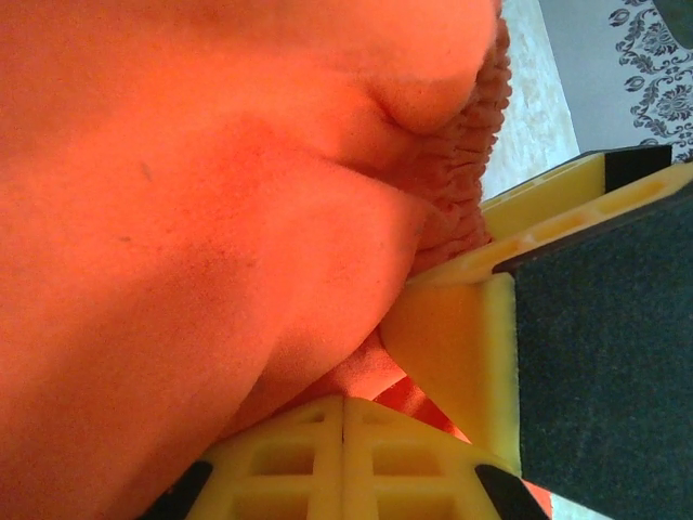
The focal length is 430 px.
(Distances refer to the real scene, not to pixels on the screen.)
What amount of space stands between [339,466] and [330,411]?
0.065ft

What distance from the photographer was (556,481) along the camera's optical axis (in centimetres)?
6.7

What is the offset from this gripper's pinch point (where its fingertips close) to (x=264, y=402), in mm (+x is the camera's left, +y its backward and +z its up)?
(14, 21, 10)

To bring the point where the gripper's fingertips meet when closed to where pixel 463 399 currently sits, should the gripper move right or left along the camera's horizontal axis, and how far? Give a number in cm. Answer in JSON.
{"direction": "right", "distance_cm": 2.1}

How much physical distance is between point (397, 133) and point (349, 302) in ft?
0.112

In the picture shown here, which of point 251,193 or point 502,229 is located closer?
point 251,193

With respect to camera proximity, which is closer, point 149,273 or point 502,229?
point 149,273

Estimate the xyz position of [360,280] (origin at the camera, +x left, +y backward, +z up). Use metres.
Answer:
(-0.004, -0.077, -0.003)

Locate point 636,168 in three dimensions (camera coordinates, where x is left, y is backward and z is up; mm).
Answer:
(-82, -117, 26)

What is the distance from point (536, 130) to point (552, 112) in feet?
0.187

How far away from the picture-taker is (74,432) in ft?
0.166

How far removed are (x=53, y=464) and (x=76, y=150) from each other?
1.48 inches

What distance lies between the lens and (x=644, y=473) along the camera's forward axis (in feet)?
0.204

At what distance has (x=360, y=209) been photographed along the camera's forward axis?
0.074 meters

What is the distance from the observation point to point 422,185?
0.090m

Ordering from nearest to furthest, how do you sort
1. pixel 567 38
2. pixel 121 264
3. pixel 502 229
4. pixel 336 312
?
pixel 121 264 < pixel 336 312 < pixel 502 229 < pixel 567 38

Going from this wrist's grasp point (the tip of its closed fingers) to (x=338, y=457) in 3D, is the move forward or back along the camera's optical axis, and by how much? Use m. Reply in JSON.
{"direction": "back", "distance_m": 0.026}

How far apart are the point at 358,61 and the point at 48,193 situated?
0.049m

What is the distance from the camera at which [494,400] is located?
0.067 metres

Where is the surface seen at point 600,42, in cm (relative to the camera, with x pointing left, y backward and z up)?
(-24.0, -38.7, 20.3)

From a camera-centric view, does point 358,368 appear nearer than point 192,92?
No

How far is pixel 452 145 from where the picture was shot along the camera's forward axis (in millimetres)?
90

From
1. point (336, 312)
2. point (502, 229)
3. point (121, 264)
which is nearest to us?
point (121, 264)

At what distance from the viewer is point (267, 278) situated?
0.213 feet

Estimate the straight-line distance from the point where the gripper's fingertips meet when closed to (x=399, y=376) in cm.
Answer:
1.6

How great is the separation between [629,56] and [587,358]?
1.443 ft

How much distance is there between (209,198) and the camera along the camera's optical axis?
6.0cm
